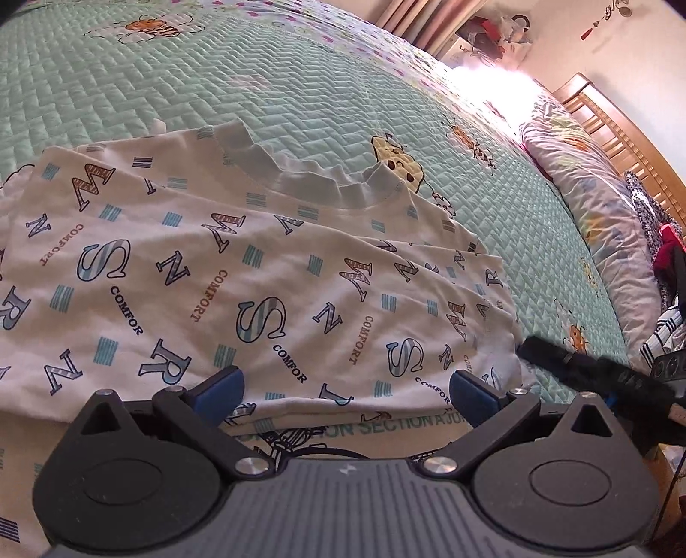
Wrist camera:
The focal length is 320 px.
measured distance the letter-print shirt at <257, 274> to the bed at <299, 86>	11.2 inches.
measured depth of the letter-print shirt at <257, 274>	6.6 inches.
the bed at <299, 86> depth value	12.6 inches.
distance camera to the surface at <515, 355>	9.8 inches.
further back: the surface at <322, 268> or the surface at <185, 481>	The surface at <322, 268>.
